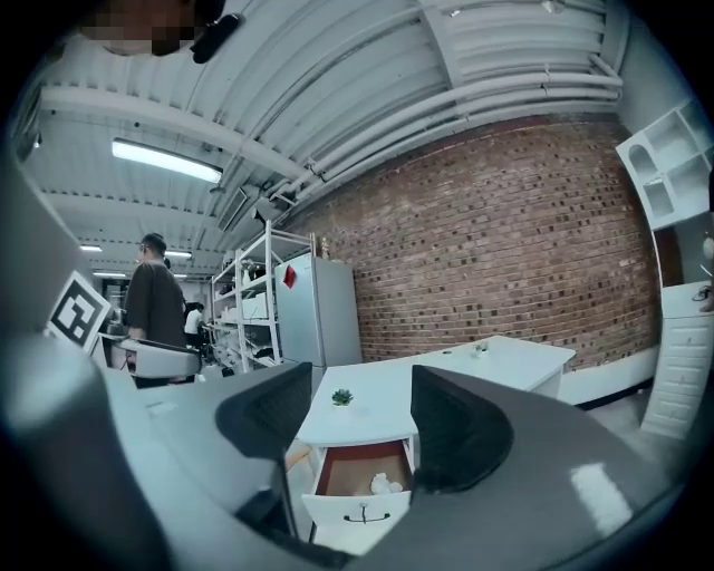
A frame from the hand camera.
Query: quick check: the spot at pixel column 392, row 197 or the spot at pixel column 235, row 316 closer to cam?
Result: the spot at pixel column 392, row 197
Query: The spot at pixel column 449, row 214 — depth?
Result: 1.15 m
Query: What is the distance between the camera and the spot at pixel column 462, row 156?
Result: 1.06 m
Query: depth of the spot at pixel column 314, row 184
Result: 1.66 m
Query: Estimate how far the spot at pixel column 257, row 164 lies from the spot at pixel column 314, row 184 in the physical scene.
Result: 0.79 m
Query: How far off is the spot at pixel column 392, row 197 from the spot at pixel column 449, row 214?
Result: 0.53 m
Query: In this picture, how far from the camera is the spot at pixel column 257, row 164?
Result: 1.57 m
